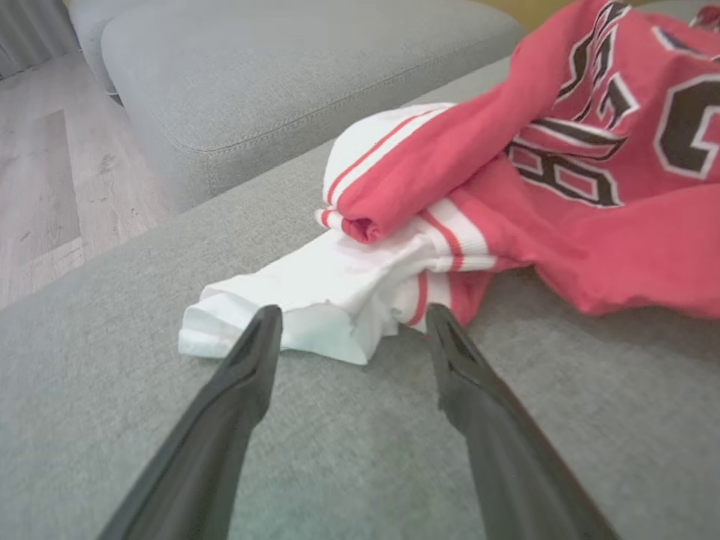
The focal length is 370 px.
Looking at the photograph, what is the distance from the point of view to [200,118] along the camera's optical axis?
1.416 feet

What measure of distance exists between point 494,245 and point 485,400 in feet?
0.214

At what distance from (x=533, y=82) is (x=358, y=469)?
16.9 centimetres

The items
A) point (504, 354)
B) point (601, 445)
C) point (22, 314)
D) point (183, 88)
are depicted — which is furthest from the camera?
point (183, 88)

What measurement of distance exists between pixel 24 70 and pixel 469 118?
11.395ft

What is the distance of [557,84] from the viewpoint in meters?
0.165

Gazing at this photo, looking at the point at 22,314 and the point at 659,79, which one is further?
the point at 22,314

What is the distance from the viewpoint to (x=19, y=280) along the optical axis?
2.703 feet

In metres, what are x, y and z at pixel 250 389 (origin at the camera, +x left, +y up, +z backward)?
(0.024, -0.026, -0.078)

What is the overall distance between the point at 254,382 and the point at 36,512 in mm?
117

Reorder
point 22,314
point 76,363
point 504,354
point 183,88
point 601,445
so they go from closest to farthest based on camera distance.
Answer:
point 601,445
point 504,354
point 76,363
point 22,314
point 183,88

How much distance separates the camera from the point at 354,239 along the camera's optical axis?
0.429ft

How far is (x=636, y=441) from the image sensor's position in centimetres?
11.1

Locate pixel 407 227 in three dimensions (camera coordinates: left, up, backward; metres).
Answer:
(-0.017, 0.015, -0.134)

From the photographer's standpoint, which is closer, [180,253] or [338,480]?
[338,480]

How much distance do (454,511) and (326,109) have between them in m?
0.427

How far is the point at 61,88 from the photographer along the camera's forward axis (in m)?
1.876

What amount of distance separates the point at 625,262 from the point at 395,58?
17.38 inches

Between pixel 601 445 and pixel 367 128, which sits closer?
pixel 601 445

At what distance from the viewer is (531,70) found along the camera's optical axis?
16.3 cm

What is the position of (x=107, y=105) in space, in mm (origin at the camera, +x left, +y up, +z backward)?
(1083, 709, -1546)

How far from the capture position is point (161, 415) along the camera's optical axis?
137mm

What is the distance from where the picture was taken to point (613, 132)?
153mm
